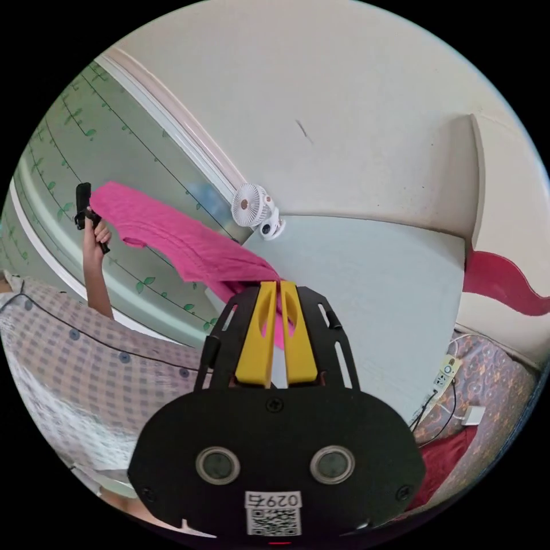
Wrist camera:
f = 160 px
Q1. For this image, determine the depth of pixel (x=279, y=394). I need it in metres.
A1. 0.047

